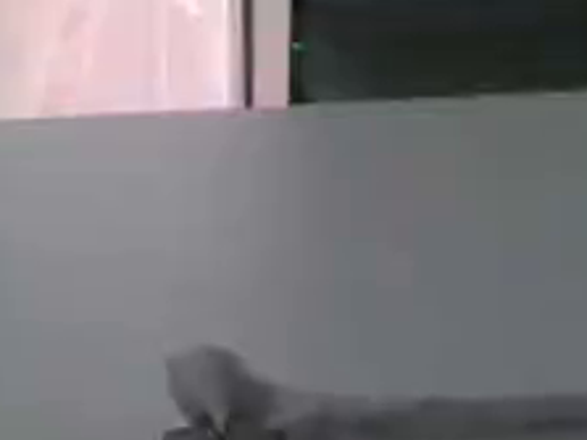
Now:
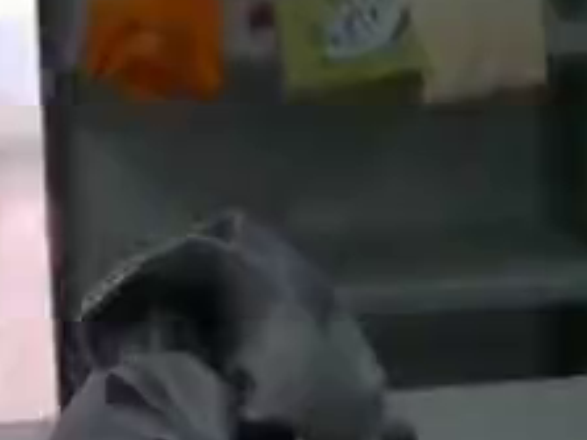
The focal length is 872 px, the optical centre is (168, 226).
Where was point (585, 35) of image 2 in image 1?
out of view
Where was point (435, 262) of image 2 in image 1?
out of view
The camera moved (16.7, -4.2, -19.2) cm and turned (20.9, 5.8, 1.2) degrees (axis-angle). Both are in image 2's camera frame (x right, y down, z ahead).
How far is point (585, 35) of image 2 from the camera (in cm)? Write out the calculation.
Same point in image 1: out of view, so can't triangulate
Depth by eye ≈ 121.8 cm
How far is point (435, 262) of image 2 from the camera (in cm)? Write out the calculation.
Same point in image 1: out of view, so can't triangulate
Depth by eye ≈ 135.8 cm
